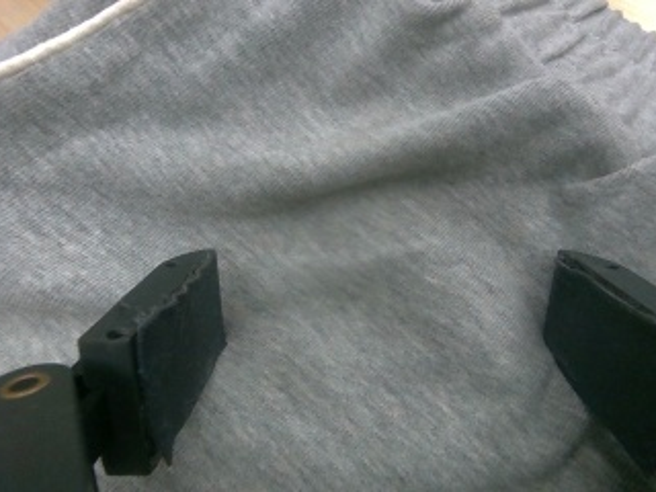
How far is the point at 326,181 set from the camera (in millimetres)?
105

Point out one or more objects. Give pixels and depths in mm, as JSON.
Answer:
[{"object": "grey shorts", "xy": [370, 175], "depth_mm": 107}]

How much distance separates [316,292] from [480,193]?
0.158 feet

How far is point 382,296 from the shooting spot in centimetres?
9.9

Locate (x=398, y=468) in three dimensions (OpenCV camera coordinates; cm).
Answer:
(1.4, 4.3, 8.6)

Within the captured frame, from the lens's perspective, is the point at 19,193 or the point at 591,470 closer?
the point at 591,470

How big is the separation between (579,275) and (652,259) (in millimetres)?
30

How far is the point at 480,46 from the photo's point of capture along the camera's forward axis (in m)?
0.113

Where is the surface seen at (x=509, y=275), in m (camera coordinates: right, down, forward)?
(0.041, 0.007, 0.100)

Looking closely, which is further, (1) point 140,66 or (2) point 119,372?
(1) point 140,66

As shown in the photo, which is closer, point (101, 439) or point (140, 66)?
point (101, 439)

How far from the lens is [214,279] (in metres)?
0.090

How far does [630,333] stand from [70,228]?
0.390 feet

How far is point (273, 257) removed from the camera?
104 mm

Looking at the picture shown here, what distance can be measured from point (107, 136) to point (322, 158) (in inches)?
2.15

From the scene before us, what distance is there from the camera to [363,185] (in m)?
0.110

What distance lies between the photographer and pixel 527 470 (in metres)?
0.084

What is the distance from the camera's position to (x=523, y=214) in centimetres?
10.7
